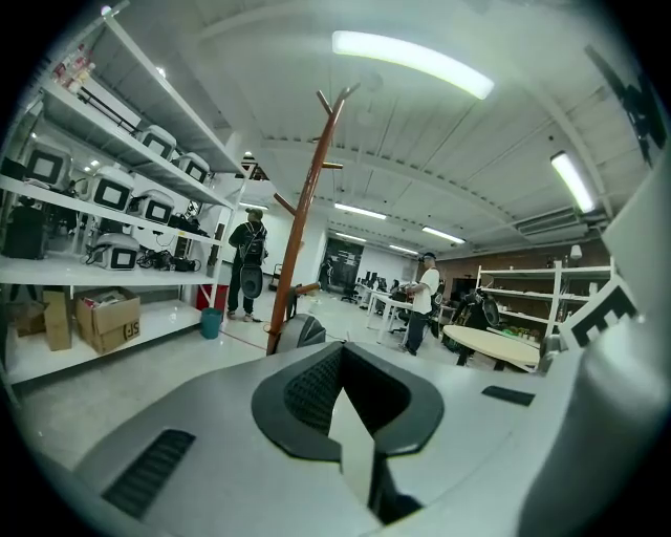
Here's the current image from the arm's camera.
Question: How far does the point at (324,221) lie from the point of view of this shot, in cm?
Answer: 481.6 cm.

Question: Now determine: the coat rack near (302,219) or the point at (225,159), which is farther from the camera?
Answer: The point at (225,159).

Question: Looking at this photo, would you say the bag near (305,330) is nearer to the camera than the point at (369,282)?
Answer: Yes.

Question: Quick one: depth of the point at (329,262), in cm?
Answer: 508.1 cm.

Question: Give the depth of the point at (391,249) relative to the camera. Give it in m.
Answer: 4.846 m.

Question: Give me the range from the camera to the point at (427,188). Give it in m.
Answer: 2.471 m.

